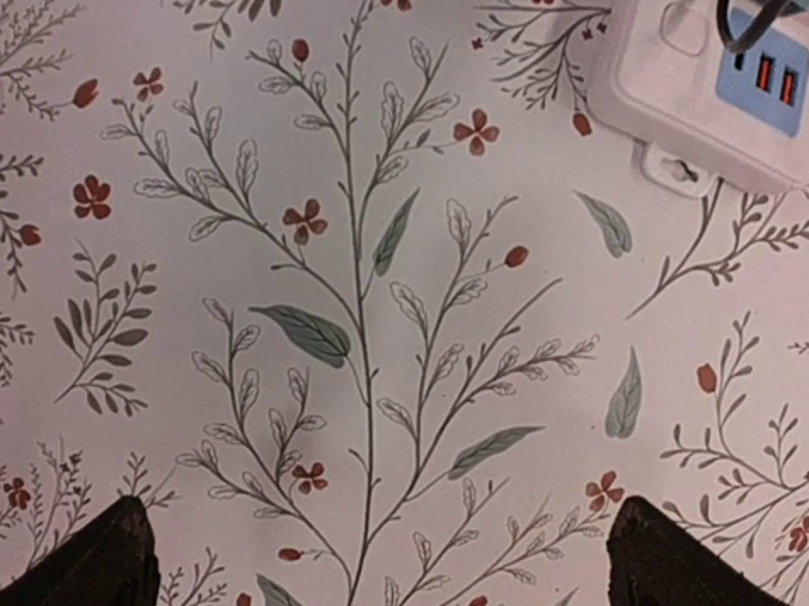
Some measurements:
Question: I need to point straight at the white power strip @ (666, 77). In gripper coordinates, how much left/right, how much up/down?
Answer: right: 8.4 cm, up: 6.6 cm

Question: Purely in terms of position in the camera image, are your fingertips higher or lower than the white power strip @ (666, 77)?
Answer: lower

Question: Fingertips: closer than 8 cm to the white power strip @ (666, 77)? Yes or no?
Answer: no

